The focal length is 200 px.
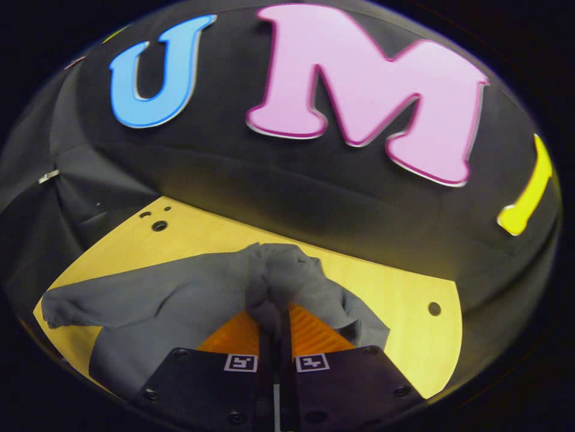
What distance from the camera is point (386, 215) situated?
1.131 ft

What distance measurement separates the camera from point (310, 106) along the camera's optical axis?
22.8cm

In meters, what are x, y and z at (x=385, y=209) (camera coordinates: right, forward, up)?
(0.188, 0.333, 0.016)

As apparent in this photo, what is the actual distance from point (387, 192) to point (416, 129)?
0.138m

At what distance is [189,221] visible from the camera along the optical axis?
1.803 feet

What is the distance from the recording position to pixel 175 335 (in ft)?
0.745

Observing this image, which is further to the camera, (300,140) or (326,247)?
(326,247)

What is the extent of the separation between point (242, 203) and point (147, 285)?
0.322 m

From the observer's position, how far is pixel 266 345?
0.257ft

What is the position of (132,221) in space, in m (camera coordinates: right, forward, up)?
(-0.539, 0.510, -0.016)

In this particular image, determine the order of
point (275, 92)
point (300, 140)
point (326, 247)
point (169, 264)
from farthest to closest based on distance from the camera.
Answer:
1. point (326, 247)
2. point (169, 264)
3. point (300, 140)
4. point (275, 92)

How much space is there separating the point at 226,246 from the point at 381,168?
16.41 inches

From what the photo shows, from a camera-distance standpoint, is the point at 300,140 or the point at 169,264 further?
the point at 169,264

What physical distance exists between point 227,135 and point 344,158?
0.678 ft

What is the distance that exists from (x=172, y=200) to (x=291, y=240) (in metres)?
0.472

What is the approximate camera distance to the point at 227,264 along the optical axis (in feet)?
1.370

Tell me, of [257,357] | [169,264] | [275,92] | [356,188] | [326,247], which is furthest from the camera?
[326,247]

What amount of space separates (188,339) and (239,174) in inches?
14.65

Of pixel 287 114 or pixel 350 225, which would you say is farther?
pixel 350 225

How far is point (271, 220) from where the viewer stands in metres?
0.481

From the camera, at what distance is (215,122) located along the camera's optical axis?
0.284 meters

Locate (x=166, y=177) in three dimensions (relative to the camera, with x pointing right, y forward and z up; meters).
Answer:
(-0.341, 0.456, 0.126)

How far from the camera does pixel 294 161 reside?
312 millimetres
